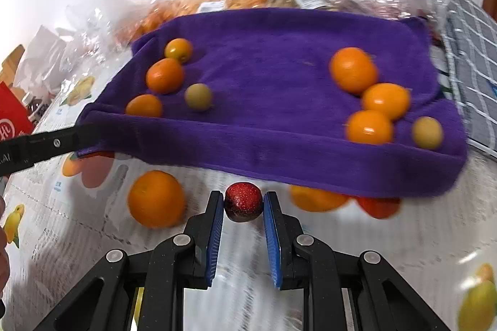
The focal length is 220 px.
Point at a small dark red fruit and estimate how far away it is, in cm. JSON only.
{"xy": [243, 201], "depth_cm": 11.5}
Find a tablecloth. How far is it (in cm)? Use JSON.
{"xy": [418, 244], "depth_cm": 9.9}
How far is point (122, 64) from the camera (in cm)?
31.1
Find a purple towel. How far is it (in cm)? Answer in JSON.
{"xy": [275, 98], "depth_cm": 19.2}
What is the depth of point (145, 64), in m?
0.243
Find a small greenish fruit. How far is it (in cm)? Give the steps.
Pixel: (198, 97)
Edges: (198, 83), (198, 110)
Size in the image = 110 − 83 = 27 px
Physical size ≈ 2.4 cm
Depth = focal length × physical size ÷ size in the image = 220 × 2.4 ÷ 27 = 19.6 cm
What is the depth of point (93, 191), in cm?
16.9
